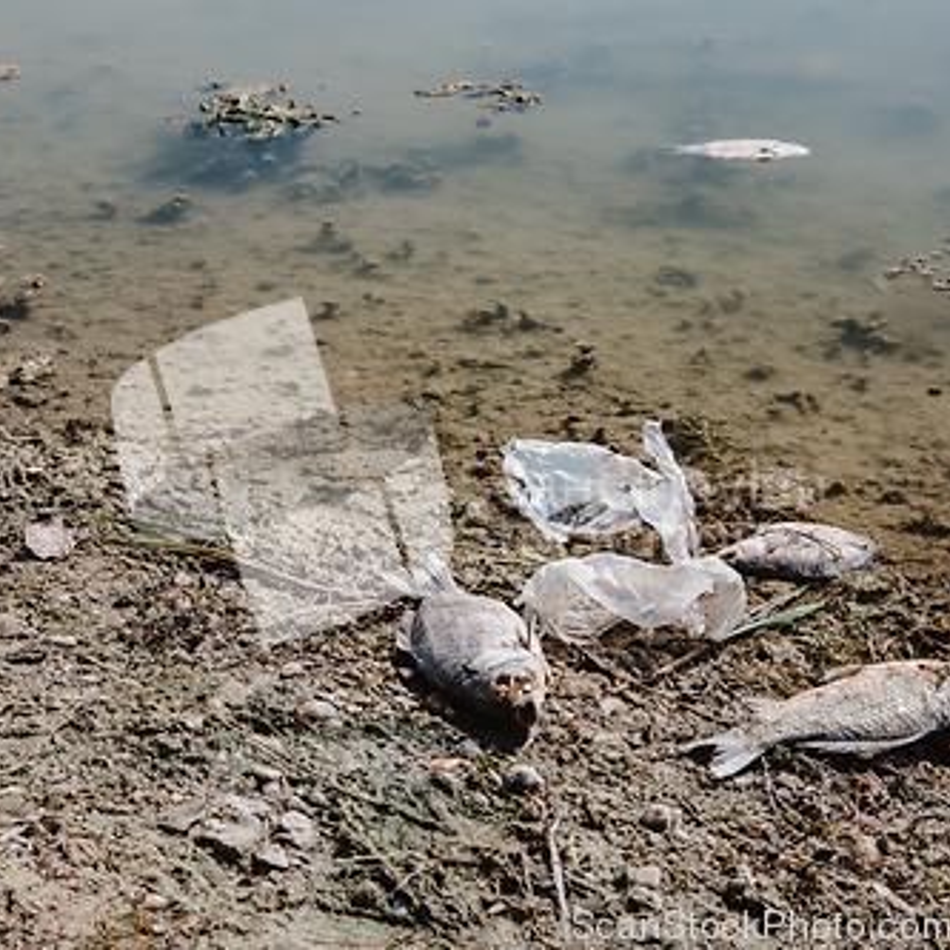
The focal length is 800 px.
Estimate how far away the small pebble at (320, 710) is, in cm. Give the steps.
Edges: (298, 706), (337, 713)
True span ≈ 12.8 cm
Span in pixels = √((337 − 298)² + (713 − 706)²) = 40 px
Distance from the camera = focal length × true span / span in pixels = 800 × 12.8 / 40 = 256.0 cm
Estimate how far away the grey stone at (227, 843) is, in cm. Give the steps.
Edges: (197, 831), (256, 847)
True span ≈ 16.0 cm
Span in pixels = √((256 − 197)² + (847 − 831)²) = 61 px
Distance from the camera = focal length × true span / span in pixels = 800 × 16.0 / 61 = 209.8 cm
